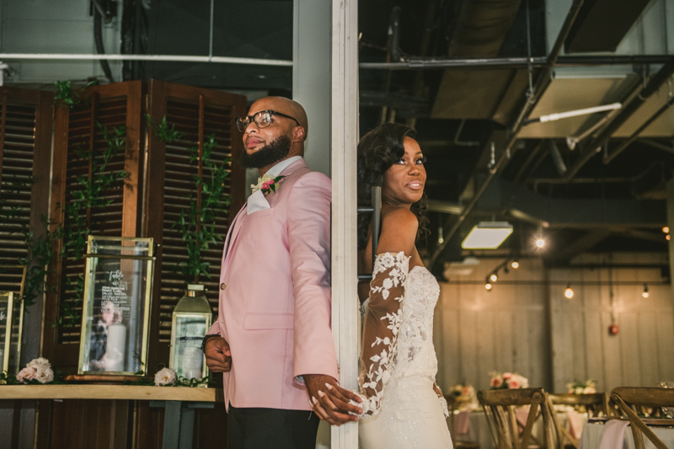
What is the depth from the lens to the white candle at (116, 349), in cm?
306.2
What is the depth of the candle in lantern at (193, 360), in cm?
318.8
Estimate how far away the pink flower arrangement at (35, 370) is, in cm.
302.0
